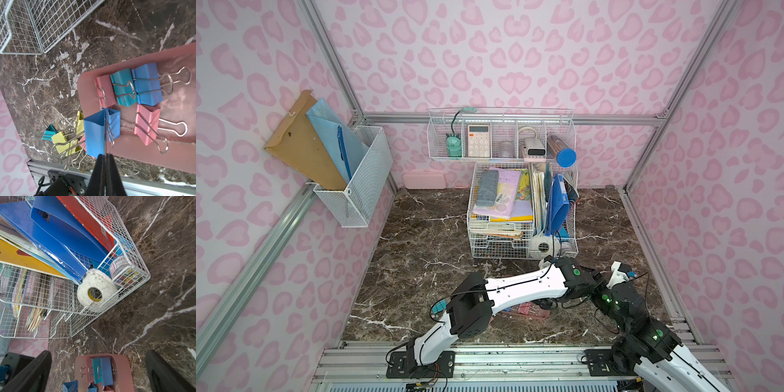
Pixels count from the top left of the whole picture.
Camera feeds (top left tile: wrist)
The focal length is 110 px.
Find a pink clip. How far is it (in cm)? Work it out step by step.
Position in the image: (147, 124)
Edges: (136, 123), (157, 127)
Span in pixels = √((157 - 136)² + (127 - 123)²) = 21 px
Actual span ≈ 3.3 cm
Depth = focal length × actual span / span in pixels = 110 × 3.3 / 21 = 17.3 cm
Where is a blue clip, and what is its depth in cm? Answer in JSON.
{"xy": [96, 134], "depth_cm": 11.9}
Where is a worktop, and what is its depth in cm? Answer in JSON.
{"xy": [37, 85], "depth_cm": 32.3}
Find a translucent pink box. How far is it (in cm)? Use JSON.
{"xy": [189, 152], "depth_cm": 15.6}
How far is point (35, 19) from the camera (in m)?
0.254
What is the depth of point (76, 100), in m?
0.253
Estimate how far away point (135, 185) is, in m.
0.224
